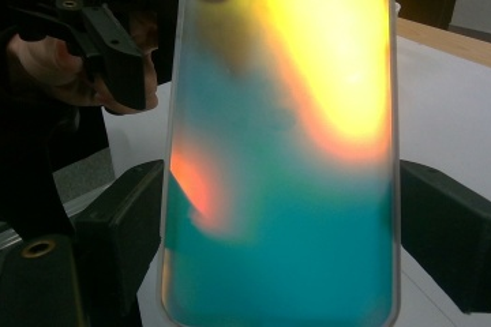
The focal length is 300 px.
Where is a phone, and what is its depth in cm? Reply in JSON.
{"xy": [281, 214], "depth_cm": 8.0}
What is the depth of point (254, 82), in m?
0.083
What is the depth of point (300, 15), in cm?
8.3
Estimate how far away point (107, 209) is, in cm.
6.4
